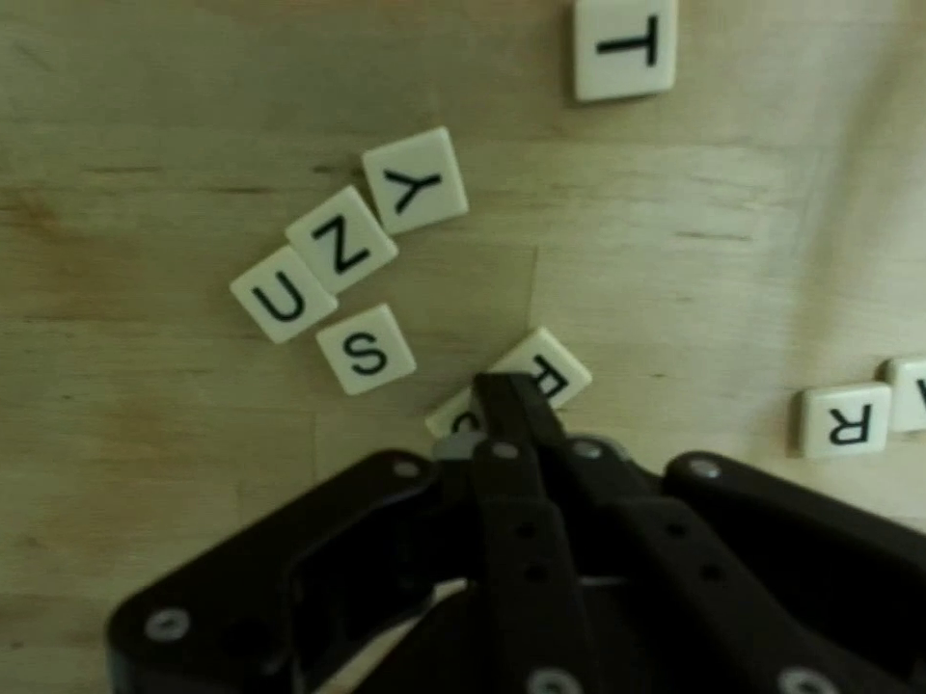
- Let's figure out how wide the tile at x=412, y=172 is.
Options: 1.9 centimeters | 3.0 centimeters
- 1.9 centimeters
- Camera-to-tile at x=412, y=172 range?
Options: 30.1 centimeters | 60.7 centimeters | 14.9 centimeters | 122.4 centimeters
- 14.9 centimeters
